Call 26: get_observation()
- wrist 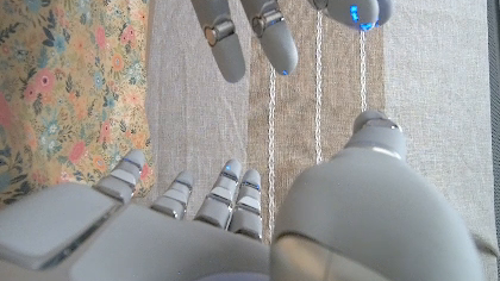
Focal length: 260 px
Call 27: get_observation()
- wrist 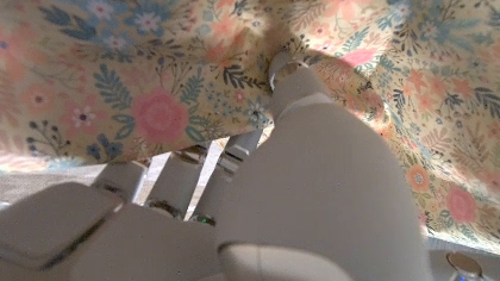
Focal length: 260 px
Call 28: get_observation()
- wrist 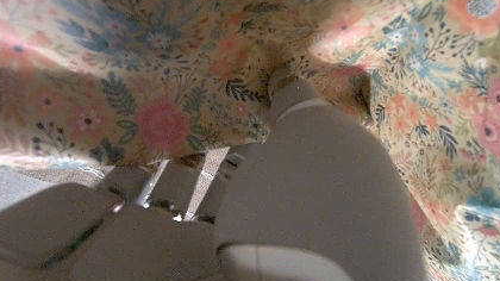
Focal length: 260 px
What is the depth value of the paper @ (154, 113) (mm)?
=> 109 mm
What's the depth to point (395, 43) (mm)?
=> 125 mm
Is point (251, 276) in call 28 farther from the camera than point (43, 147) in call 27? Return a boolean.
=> False
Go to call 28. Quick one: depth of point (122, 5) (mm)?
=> 82 mm
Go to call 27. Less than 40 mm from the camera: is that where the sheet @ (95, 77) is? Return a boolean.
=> False
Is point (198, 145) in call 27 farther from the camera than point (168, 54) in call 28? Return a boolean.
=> True
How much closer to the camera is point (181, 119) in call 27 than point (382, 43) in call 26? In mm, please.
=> 550 mm
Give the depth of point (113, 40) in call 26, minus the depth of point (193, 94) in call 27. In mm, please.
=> 211 mm
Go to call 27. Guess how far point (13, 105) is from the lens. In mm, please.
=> 91 mm
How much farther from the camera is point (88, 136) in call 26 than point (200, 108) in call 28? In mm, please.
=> 168 mm
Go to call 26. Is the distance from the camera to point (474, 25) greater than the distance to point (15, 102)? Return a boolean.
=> True
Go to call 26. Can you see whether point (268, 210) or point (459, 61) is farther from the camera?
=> Point (459, 61)
